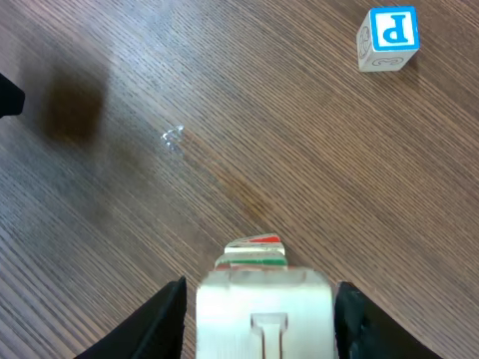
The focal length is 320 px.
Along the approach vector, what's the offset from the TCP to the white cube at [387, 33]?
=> About 15.3 centimeters
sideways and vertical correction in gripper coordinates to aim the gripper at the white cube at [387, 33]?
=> Right: 7.9 centimeters, up: 7.0 centimeters
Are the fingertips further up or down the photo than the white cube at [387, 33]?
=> Down
